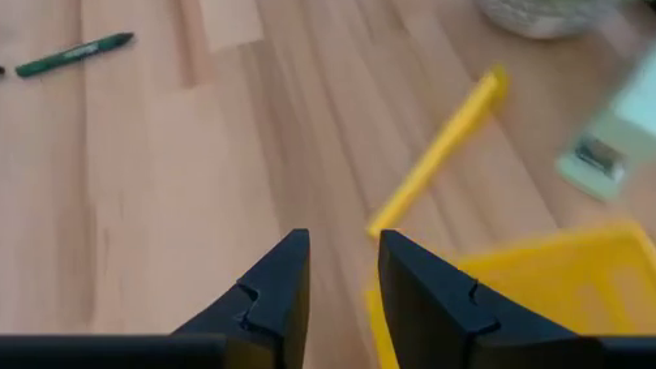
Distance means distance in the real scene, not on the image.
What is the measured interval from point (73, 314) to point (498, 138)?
10.22 inches

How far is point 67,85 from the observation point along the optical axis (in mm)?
293

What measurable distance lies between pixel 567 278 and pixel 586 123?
11.1cm

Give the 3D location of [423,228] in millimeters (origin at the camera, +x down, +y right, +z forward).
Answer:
(24, 51, 234)

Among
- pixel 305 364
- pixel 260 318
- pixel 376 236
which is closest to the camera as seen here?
pixel 260 318

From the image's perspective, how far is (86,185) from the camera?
259 millimetres

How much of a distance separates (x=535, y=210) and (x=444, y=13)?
15.0 cm

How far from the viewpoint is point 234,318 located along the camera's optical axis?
2.46 inches

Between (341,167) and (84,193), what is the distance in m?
0.160

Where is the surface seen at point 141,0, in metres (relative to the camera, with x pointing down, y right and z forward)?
(-0.145, -0.147, 0.324)

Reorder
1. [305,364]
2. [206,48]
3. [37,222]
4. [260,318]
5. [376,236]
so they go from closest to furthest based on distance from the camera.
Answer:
[260,318] < [305,364] < [376,236] < [37,222] < [206,48]

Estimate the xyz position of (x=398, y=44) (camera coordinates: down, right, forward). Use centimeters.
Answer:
(-9.4, 4.7, 28.7)

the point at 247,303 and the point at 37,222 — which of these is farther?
the point at 37,222

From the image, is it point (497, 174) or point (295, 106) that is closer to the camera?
point (497, 174)

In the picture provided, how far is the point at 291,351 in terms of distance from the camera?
68mm

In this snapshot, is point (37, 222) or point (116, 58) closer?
point (37, 222)

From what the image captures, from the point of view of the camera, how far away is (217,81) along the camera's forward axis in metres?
0.285

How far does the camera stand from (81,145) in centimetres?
27.1

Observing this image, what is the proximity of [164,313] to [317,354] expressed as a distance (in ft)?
0.275

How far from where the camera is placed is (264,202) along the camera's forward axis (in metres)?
0.246

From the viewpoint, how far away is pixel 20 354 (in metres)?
0.034

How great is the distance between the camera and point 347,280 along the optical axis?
0.738ft

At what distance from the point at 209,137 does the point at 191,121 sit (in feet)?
0.061
